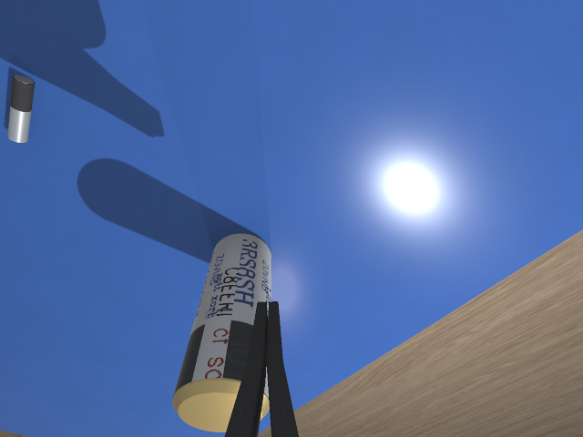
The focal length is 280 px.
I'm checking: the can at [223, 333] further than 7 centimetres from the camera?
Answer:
yes
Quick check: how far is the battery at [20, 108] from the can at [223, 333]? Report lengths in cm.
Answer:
roughly 19.5 centimetres
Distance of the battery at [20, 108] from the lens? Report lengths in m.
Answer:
roughly 0.176 metres
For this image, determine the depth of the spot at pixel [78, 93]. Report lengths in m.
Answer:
roughly 0.182 metres
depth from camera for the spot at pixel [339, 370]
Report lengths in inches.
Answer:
roughly 14.8 inches
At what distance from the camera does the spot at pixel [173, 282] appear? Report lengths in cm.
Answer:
roughly 27.8 centimetres
